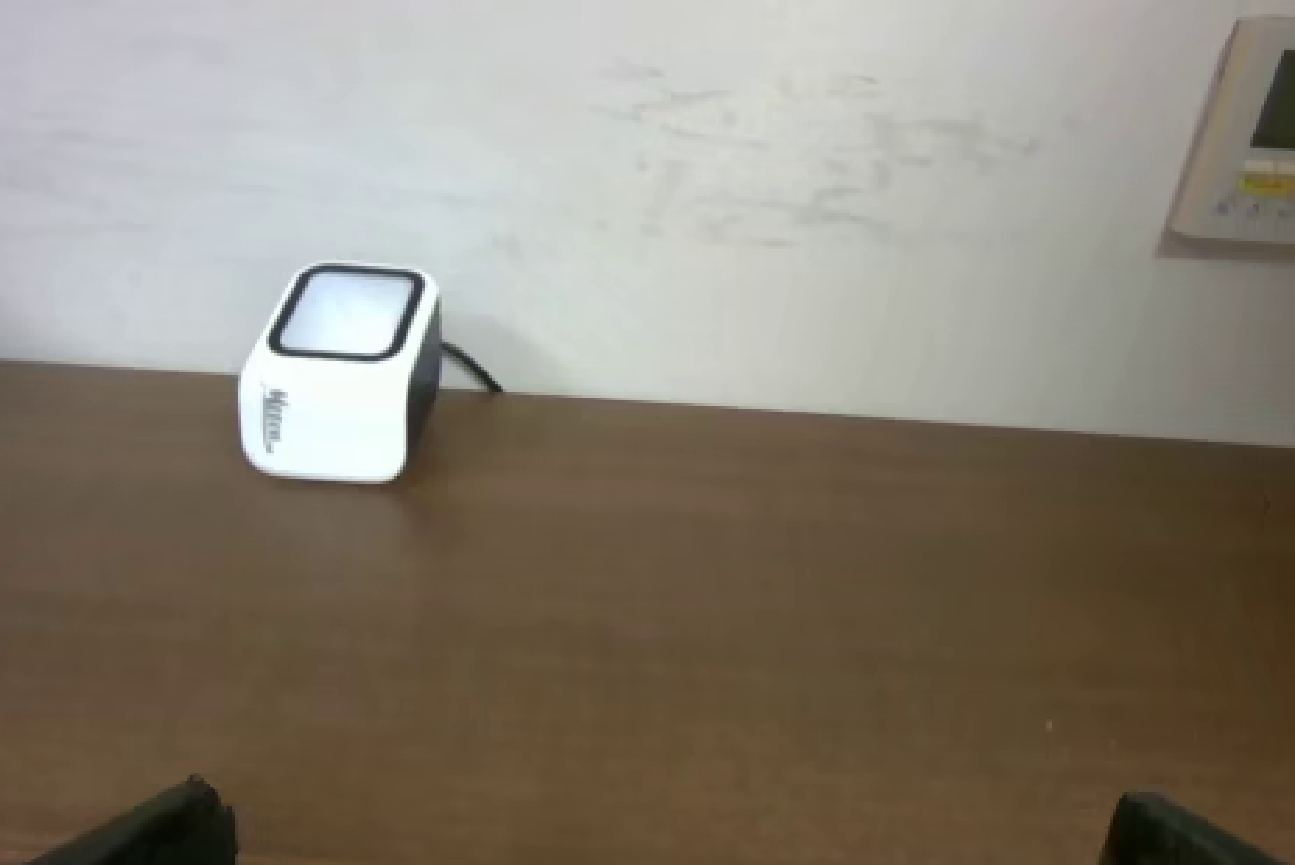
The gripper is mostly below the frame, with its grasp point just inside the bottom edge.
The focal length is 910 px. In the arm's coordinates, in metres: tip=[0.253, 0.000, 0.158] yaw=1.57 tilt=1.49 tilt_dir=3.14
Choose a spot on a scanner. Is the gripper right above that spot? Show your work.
Scanner: at (342, 376)
Where the gripper would land: below the image
Error right in the image ≈ -0.164 m
Error up in the image ≈ 0.382 m
Image right, in the arm's axes = (cos(yaw), sin(yaw)) = (cos(1.57), sin(1.57)) = (0.001, 1.000)
Image up, in the arm's axes = (-sin(yaw), cos(yaw)) = (-1.000, 0.001)
Move = error right × image right + error up × image up = -0.164 × (0.001, 1.000) + 0.382 × (-1.000, 0.001) = (-0.382, -0.164) m
New position = tip + move = (0.253, 0.000) + (-0.382, -0.164) = (-0.129, -0.164) m
Distance to move = √((-0.382)² + (-0.164)²) = 0.416 m
Lined up (within 0.02 m)? 0.416 ≥ 0.02, so no
